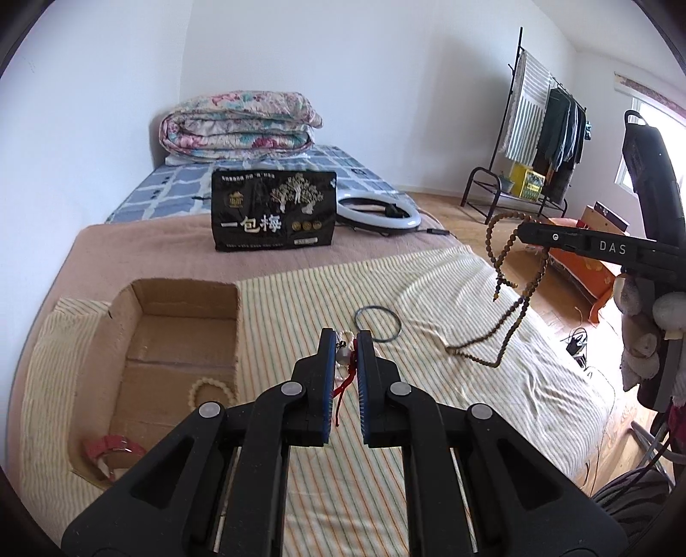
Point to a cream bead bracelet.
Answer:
(209,392)

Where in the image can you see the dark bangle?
(377, 324)

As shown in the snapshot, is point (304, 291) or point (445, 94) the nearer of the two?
point (304, 291)

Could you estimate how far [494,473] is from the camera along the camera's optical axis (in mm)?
39

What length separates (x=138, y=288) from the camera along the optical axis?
0.901ft

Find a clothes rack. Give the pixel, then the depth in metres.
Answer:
(540,141), 1.608 metres

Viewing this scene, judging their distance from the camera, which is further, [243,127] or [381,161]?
[381,161]

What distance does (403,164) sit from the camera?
74.09 inches

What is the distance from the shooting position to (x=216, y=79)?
1104 mm

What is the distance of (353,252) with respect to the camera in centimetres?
53.3

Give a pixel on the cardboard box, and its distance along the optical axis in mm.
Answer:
(223, 300), 311 mm

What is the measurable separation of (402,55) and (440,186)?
1.157 metres

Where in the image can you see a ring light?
(377, 212)

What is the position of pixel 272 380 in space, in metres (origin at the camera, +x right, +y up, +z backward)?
(-0.081, -0.125, -0.276)

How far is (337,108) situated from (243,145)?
0.785 meters

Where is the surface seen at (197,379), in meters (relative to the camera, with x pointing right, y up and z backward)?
(-0.167, -0.123, -0.249)

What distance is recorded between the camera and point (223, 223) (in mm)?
435

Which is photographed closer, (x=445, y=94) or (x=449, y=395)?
(x=449, y=395)

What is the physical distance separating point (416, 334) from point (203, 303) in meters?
0.301

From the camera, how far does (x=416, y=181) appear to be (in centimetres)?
201.7

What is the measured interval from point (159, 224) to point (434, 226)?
0.720 metres

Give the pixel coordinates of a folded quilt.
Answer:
(240, 126)

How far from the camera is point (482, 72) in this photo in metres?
1.518
